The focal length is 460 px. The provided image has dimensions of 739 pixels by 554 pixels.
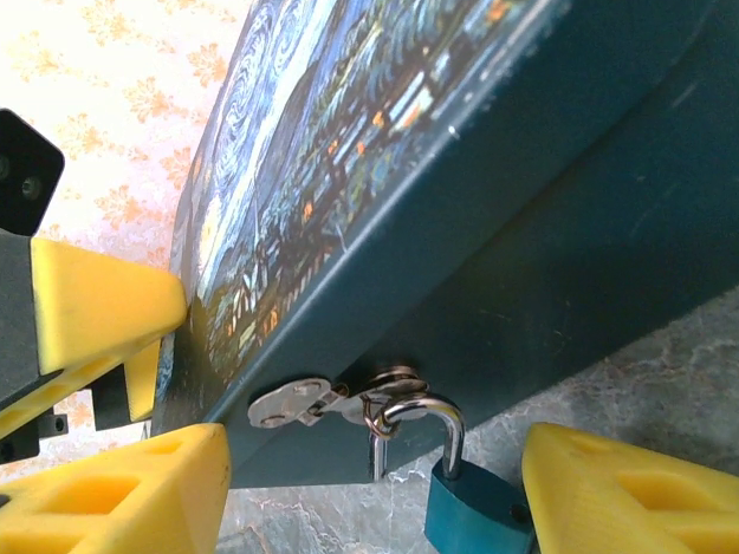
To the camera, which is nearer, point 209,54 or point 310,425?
point 310,425

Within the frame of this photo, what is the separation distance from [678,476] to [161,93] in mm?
675

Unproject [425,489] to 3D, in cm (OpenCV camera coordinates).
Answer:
(1.7, 6.7, 14.5)

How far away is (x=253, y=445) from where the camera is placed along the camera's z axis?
10.9 centimetres

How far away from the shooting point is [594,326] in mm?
88

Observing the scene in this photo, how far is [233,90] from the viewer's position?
14.7 cm

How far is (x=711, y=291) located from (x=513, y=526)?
62 mm

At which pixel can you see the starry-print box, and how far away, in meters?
[382,122], 0.056 meters

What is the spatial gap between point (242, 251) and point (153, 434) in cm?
9.0

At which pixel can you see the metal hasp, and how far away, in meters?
(303, 404), 0.087 meters

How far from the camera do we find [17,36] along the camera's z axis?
52.4cm

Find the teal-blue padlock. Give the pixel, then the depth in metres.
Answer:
[477, 521], 0.101 metres

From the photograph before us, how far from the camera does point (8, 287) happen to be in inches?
4.46

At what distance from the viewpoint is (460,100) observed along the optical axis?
1.72 inches

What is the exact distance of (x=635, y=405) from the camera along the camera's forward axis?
0.315ft

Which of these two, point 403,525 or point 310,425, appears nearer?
point 310,425

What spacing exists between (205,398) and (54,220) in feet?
1.95

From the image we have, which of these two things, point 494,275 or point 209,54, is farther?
point 209,54

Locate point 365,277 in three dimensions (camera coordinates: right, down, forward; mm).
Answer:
(0, 0, 61)

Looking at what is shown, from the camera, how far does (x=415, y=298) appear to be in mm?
67
